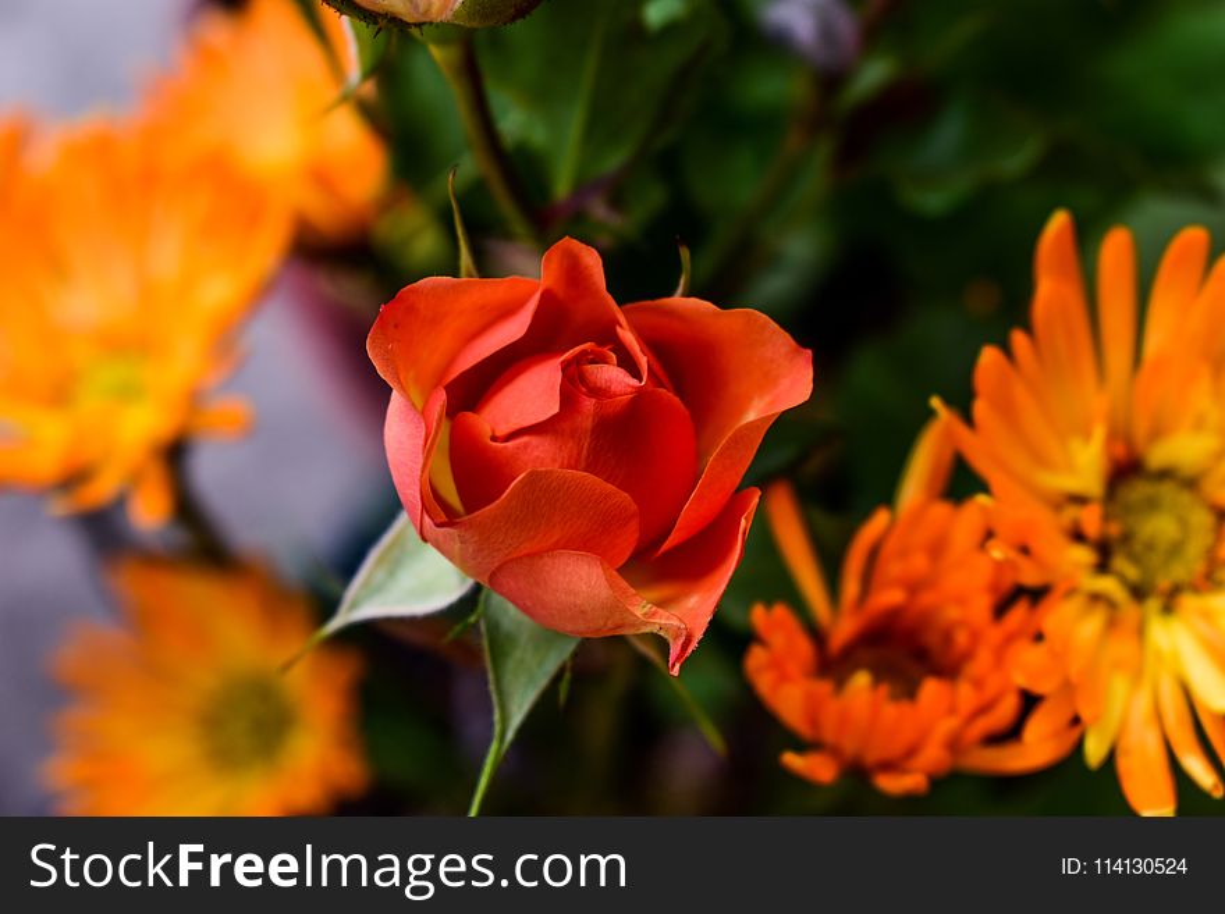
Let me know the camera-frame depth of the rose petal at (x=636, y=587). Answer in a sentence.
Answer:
The rose petal at (x=636, y=587) has a depth from the camera of 23.0 cm.
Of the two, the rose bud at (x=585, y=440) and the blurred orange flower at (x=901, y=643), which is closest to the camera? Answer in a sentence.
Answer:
Of the rose bud at (x=585, y=440) and the blurred orange flower at (x=901, y=643), the shallower in depth is the rose bud.
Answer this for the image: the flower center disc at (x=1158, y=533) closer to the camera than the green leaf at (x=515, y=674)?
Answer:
no
